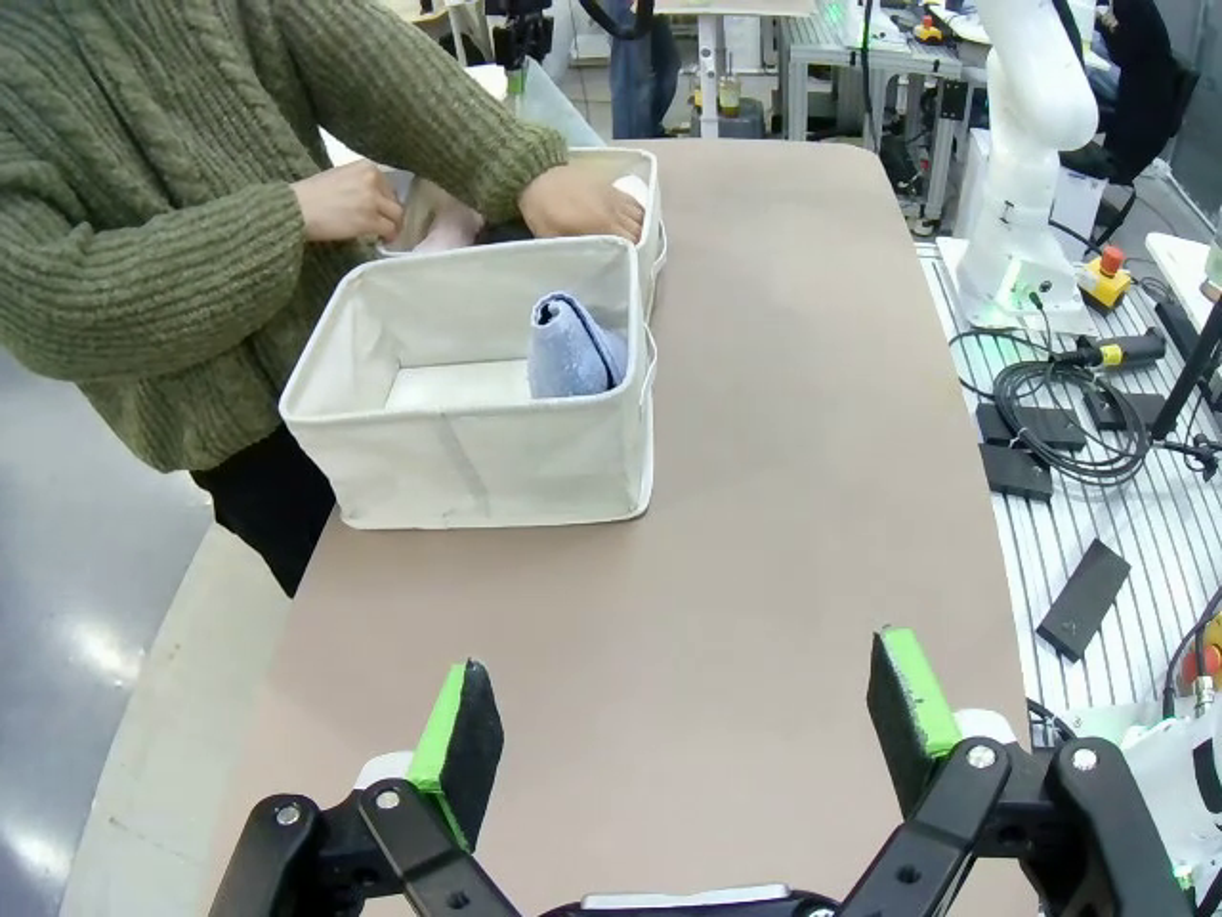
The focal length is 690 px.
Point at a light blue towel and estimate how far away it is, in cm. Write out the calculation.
Position in the image: (579, 358)
Edges: (577, 302), (577, 394)
Span in the image = 394 - 302 = 92 px
Actual span ≈ 6.6 cm
Depth = focal length · actual span / span in the image = 690 · 6.6 / 92 = 49.5 cm
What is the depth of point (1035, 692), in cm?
56.8
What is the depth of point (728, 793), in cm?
42.6
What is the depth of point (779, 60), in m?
2.107
